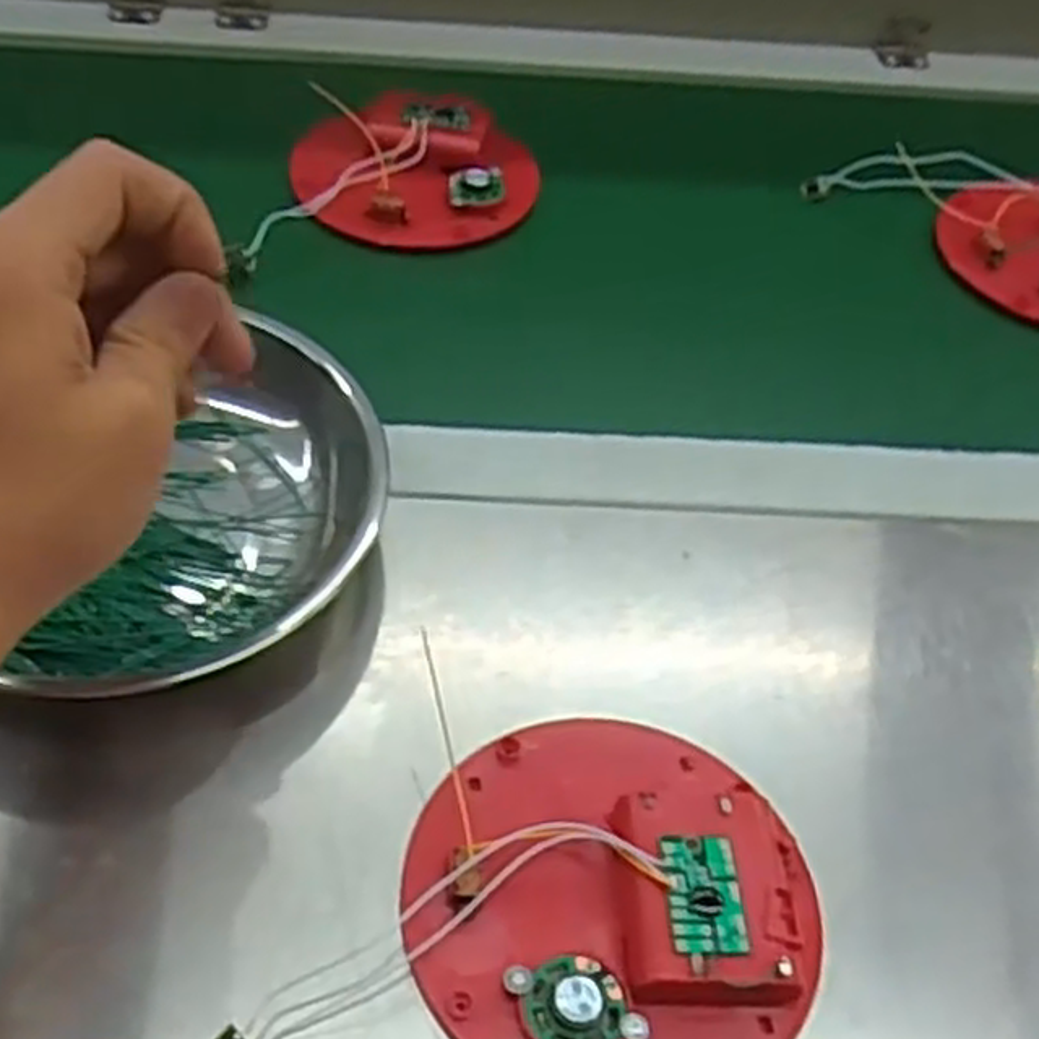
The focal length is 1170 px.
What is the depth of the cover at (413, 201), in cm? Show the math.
Edges: (288, 171), (541, 171)
Real span ~ 12.7 cm
Apparent span = 541 - 288 = 253 px
Depth = focal length * real span / apparent span = 1170 * 12.7 / 253 = 58.7 cm
